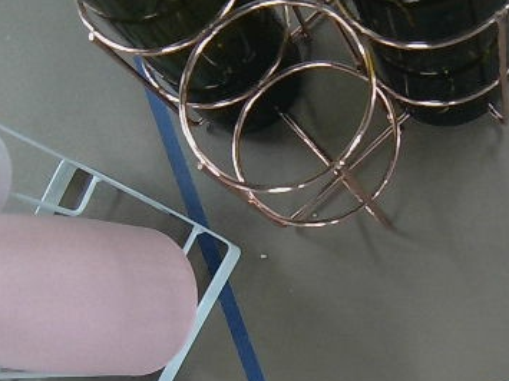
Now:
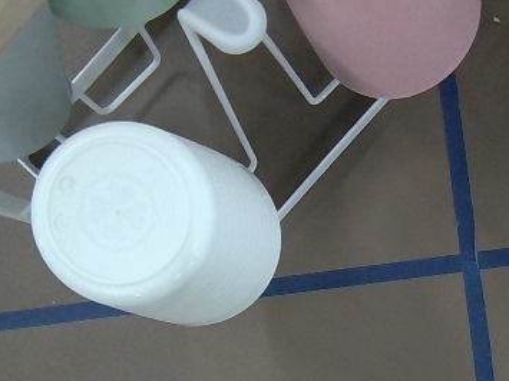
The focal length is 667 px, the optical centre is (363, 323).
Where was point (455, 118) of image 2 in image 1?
[248, 349]
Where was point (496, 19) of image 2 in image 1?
[263, 255]
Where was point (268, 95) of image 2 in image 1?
hidden
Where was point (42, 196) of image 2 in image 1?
out of view
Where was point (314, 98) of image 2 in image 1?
hidden
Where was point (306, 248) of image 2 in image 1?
out of view
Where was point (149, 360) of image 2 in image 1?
out of view
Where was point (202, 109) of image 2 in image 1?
out of view
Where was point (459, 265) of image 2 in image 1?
out of view
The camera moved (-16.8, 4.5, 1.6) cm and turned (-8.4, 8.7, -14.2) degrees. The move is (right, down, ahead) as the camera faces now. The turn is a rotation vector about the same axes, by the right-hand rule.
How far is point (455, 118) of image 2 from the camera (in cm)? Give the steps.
Same point in image 1: (248, 349)
Lens distortion: small
Without the rotation = (248, 349) rotated by (8.4, -8.7, 14.2) degrees = (149, 207)
Disparity in x = 149 - 455 = -306 px
Pixels from centre = 149 - 363 = -214 px
Depth = (focal length * move right - pixels from centre * move ahead) / disparity = (667 * (-16.8) - (-214) * 1.6) / (-306) = (-11205.6 - (-342.4)) / (-306) = -10863.2 / (-306) = 35.5 cm
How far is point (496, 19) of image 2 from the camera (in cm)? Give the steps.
Same point in image 1: (263, 255)
Lens distortion: small
Without the rotation = (263, 255) rotated by (8.4, -8.7, 14.2) degrees = (186, 113)
Disparity in x = 186 - 496 = -310 px
Pixels from centre = 186 - 363 = -177 px
Depth = (focal length * move right - pixels from centre * move ahead) / disparity = (667 * (-16.8) - (-177) * 1.6) / (-310) = (-11205.6 - (-283.2)) / (-310) = -10922.4 / (-310) = 35.2 cm
